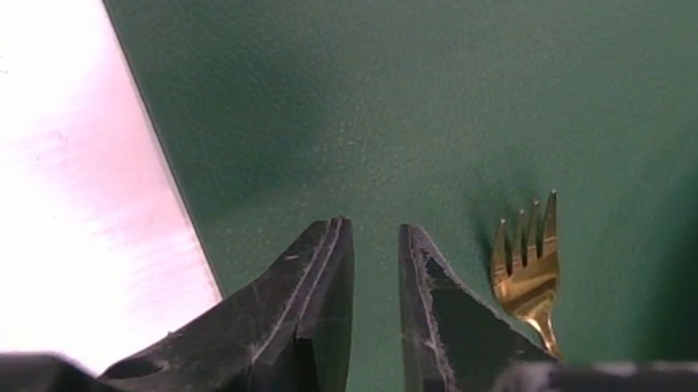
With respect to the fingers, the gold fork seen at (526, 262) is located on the right.
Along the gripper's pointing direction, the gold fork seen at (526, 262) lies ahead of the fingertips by 4 cm.
